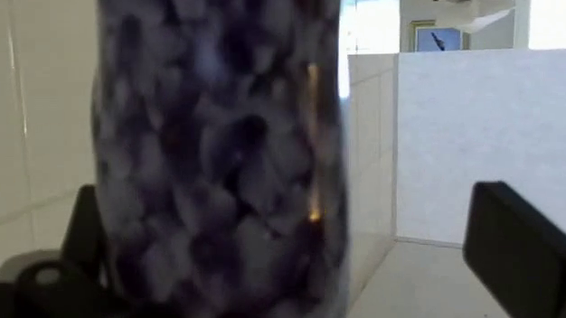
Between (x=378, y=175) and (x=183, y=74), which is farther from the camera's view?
(x=378, y=175)

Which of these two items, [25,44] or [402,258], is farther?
[402,258]

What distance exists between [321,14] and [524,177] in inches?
38.16

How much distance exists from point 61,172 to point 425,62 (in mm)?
794

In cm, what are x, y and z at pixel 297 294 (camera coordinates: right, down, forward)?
(0.2, 2.4, 11.9)

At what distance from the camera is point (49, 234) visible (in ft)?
1.019

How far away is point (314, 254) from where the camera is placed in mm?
119

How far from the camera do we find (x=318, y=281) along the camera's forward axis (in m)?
0.121

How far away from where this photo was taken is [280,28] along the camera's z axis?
106mm

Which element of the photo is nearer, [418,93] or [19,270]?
[19,270]

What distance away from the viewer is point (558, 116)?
996 mm

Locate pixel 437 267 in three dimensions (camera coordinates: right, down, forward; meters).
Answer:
(0.209, 0.150, 0.985)

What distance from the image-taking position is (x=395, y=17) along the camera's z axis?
98.0 cm

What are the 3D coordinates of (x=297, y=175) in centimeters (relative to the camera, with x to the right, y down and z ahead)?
(0.2, 0.3, 11.3)

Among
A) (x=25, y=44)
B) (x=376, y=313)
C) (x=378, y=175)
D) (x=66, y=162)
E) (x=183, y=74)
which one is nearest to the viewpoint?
(x=183, y=74)

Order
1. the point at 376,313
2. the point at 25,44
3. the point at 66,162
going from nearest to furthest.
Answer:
the point at 25,44, the point at 66,162, the point at 376,313

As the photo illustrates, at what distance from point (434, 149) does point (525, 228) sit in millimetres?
915

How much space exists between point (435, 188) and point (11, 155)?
2.769 feet

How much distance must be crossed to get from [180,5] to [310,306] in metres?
0.057

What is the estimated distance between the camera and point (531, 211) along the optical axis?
0.485ft

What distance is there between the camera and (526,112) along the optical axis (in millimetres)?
1006

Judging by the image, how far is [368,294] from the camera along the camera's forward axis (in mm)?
910

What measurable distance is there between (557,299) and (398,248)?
93.8 cm
